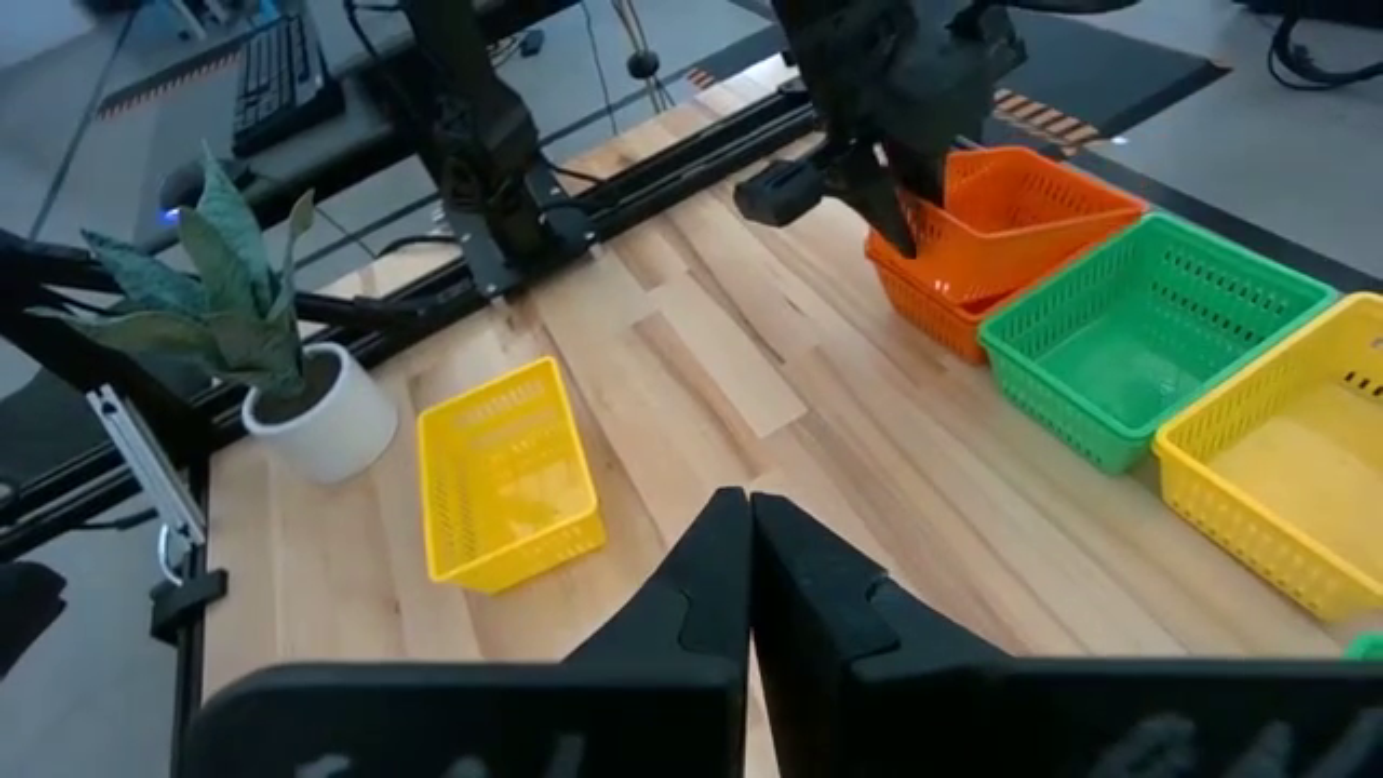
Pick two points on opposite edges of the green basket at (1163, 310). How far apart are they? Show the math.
Physical size ≈ 15.5 cm
Edges: (1031, 416), (1239, 247)
Apparent size = sqrt((1239 - 1031)^2 + (416 - 247)^2) = 268 px
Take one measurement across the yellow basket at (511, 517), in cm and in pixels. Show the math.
Physical size ≈ 11.9 cm
Edges: (424, 504), (583, 456)
Apparent size = sqrt((583 - 424)^2 + (504 - 456)^2) = 166 px
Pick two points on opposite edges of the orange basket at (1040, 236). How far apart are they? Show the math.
Physical size ≈ 15.2 cm
Edges: (903, 316), (1065, 167)
Apparent size = sqrt((1065 - 903)^2 + (316 - 167)^2) = 220 px
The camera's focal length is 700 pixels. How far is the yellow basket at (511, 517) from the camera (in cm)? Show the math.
Distance = focal length * physical size / apparent size = 700 * 11.9 / 166 = 50.2 cm
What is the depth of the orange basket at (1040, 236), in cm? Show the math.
Distance = focal length * physical size / apparent size = 700 * 15.2 / 220 = 48.4 cm
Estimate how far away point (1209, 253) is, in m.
0.43
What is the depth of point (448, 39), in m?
0.53
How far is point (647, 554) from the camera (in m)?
0.47
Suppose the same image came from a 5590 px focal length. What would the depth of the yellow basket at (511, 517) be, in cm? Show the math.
Distance = focal length * physical size / apparent size = 5590 * 11.9 / 166 = 400.7 cm
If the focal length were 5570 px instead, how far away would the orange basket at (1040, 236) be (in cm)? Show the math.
Distance = focal length * physical size / apparent size = 5570 * 15.2 / 220 = 384.8 cm
